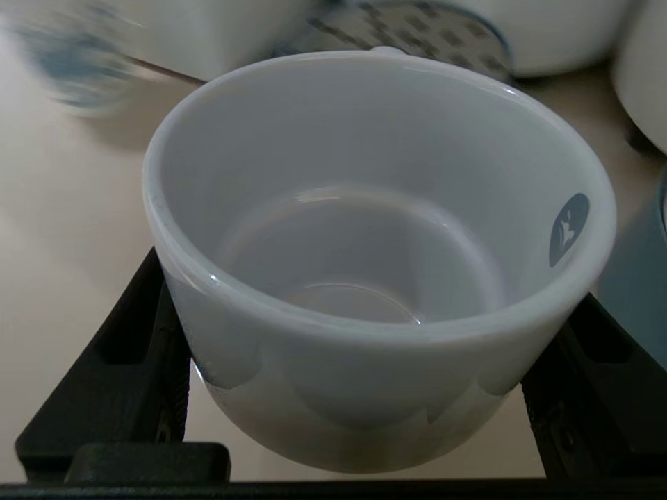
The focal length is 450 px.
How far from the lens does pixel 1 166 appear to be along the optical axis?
0.30m

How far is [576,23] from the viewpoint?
26.2 centimetres

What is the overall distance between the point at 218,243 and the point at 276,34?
0.26 meters

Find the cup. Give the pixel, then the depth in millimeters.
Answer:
[379, 229], 135 millimeters

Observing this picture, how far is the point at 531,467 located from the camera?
0.17m

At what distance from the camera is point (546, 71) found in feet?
0.93

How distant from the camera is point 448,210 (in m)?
0.13

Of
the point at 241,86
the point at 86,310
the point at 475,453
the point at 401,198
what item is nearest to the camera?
the point at 241,86

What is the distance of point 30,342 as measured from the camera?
0.690ft

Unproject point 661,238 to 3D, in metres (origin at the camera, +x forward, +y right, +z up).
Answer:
(0.169, 0.118, 0.004)

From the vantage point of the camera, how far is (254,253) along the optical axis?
0.416 ft

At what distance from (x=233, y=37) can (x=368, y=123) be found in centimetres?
21.6

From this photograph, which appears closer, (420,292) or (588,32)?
(420,292)

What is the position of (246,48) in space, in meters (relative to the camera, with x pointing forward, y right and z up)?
(0.309, -0.061, 0.139)

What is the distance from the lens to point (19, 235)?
254 mm

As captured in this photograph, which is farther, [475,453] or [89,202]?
[89,202]

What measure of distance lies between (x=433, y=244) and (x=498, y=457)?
9.6cm

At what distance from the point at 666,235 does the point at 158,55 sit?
0.996 feet
